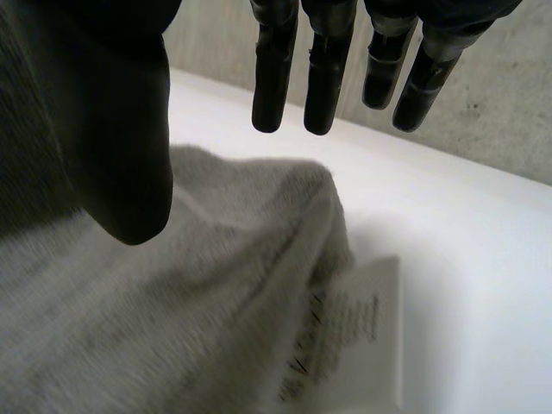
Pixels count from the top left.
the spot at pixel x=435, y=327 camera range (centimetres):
24.6
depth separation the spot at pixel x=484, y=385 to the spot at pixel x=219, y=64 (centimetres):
57.0
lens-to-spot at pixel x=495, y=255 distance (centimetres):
31.4
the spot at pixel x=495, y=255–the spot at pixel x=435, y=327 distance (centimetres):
12.0
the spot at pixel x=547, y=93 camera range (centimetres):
45.0
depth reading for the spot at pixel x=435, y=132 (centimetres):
54.5
